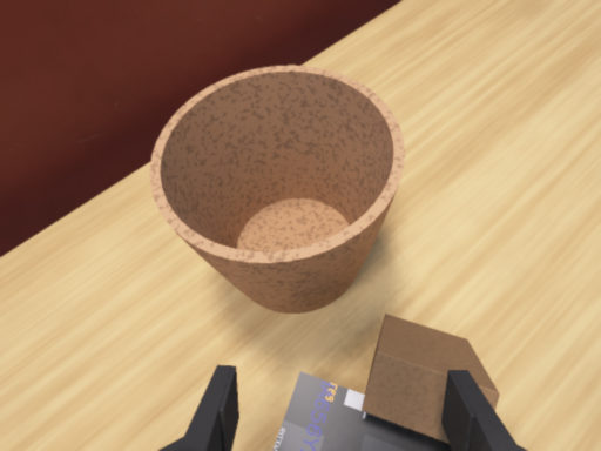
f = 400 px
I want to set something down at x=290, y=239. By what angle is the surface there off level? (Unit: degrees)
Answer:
0
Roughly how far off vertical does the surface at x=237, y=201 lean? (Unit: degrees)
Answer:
9
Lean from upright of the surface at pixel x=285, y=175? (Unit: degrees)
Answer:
9
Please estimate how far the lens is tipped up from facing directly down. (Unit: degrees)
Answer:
31
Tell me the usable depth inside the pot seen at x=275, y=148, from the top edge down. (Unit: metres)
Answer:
0.100
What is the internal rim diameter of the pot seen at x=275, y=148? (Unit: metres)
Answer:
0.109
